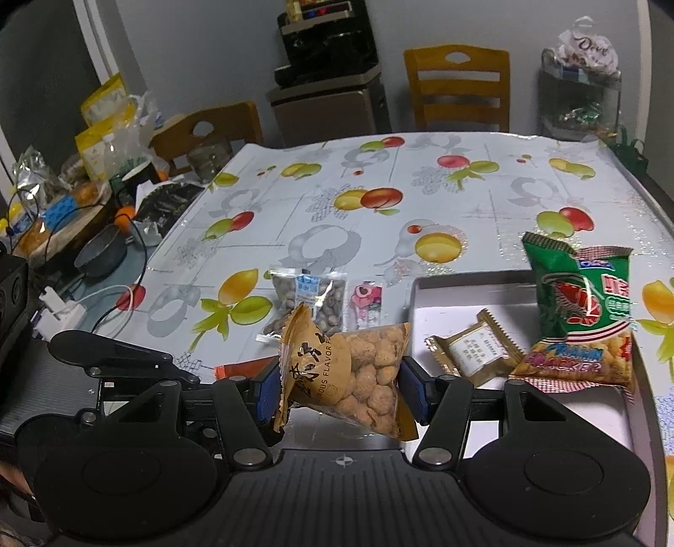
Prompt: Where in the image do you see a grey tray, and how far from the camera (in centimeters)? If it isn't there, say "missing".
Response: column 415, row 294, 27.9 cm

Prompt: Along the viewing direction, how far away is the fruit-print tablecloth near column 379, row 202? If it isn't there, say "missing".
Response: Close to 44.1 cm.

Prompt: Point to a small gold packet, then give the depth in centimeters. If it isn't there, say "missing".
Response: column 473, row 346, 22.0 cm

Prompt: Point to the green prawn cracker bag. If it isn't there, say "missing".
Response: column 583, row 311

